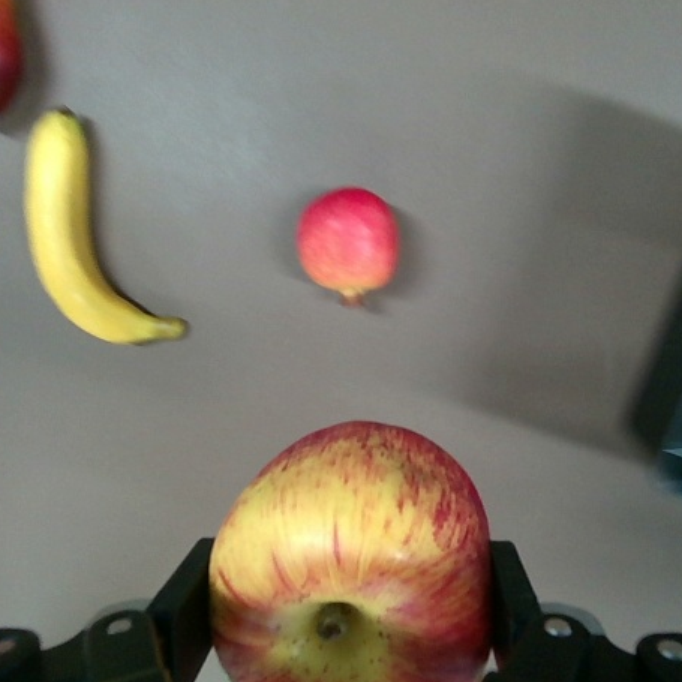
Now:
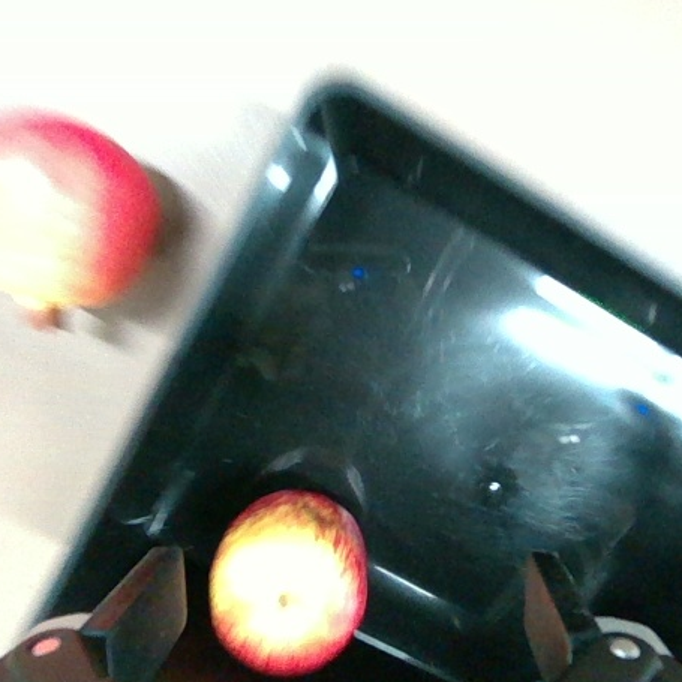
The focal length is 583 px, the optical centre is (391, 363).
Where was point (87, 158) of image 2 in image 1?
[381, 210]
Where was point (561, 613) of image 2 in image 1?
on the gripper
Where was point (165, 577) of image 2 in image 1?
on the gripper
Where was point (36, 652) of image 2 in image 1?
on the gripper
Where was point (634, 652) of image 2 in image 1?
on the gripper
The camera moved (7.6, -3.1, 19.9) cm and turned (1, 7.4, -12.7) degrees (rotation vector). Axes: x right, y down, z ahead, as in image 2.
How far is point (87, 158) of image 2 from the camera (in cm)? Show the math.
Match in image 1: (381, 210)
Lens distortion: small
Corrected for the turn = (381, 210) rotated by (-1, -7.4, 12.7) degrees = (339, 213)
Parallax in x = 339 − 87 = 252 px
Pixels from centre = 339 − 391 = -52 px
Depth = (focal length × move right − pixels from centre × move ahead) / parallax = (583 × 7.6 − (-52) × 19.9) / 252 = (4430.8 − (-1034.8)) / 252 = 5465.6 / 252 = 21.7 cm
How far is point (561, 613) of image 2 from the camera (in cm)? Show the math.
Match in image 1: it moves with the camera, so can't triangulate
Depth ≈ 11.9 cm
